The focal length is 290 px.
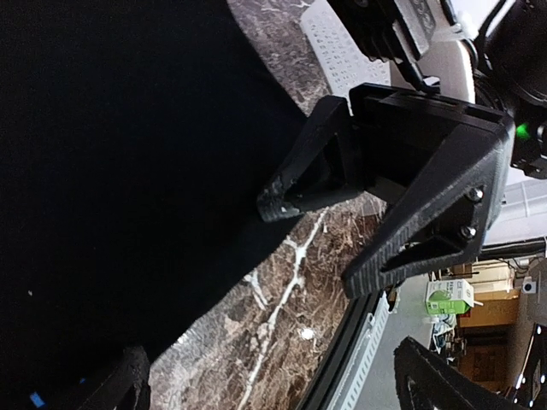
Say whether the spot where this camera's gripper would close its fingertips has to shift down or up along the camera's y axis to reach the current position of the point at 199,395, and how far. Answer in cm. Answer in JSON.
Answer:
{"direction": "down", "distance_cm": 7.2}

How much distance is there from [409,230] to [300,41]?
0.344 metres

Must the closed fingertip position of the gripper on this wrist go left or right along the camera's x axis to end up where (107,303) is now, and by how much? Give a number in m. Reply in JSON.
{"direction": "left", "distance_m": 0.081}

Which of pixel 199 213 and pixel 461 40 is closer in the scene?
pixel 461 40

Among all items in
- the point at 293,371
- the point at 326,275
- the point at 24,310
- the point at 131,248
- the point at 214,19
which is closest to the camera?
the point at 24,310

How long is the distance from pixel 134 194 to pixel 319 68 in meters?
0.338

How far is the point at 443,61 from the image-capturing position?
4.50 inches

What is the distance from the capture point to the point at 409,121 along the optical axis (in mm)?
126

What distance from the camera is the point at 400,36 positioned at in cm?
9.9

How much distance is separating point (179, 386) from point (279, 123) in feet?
0.709

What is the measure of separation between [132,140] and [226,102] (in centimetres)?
8.2

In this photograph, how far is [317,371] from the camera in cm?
26.7

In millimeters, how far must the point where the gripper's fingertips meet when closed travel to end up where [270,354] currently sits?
145

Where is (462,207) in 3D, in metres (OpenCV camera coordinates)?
(0.087, 0.000, 0.110)

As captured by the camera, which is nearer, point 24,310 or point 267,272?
point 24,310

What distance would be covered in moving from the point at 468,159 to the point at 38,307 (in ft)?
0.613

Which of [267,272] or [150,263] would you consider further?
[267,272]

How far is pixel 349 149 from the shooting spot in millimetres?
171

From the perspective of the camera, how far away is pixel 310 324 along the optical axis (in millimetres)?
271

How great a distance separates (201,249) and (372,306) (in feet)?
1.052

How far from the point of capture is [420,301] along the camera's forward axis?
63.7 cm

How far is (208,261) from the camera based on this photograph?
17.2cm

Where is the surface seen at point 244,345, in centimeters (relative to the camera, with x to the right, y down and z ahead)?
(-1.6, 10.4, 20.2)

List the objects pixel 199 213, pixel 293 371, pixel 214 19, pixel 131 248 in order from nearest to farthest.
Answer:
pixel 131 248
pixel 199 213
pixel 214 19
pixel 293 371

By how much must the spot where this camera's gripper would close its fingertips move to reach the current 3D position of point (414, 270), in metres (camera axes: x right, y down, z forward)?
(0.064, -0.025, 0.025)

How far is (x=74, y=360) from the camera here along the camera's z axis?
104 millimetres

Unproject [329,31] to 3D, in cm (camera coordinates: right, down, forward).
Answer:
(8.6, -23.7, 34.3)
